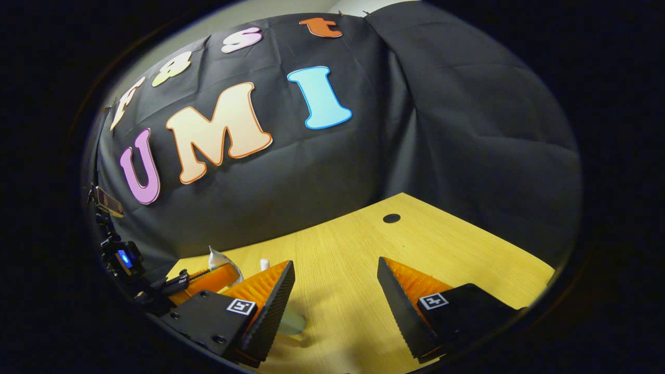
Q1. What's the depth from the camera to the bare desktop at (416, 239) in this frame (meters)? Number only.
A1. 0.312

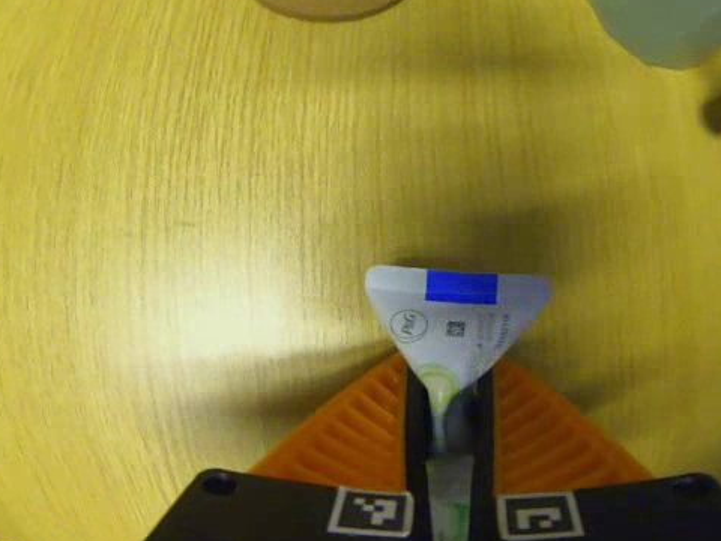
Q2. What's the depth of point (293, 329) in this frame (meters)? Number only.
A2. 0.153

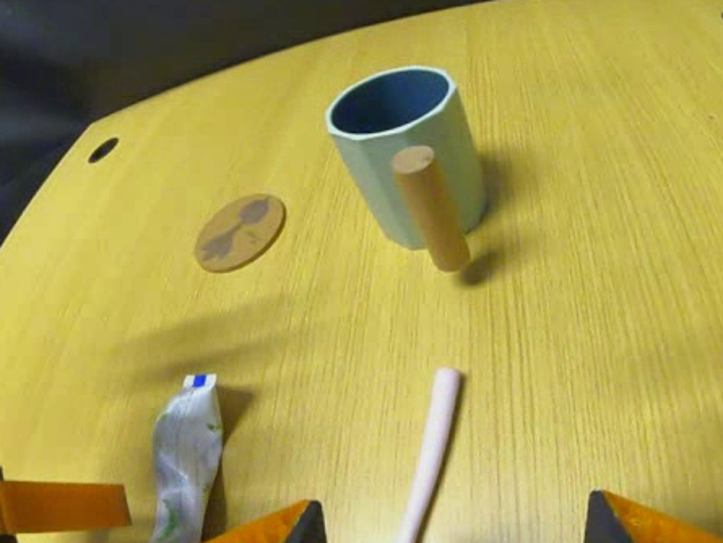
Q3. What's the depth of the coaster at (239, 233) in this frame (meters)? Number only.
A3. 0.404

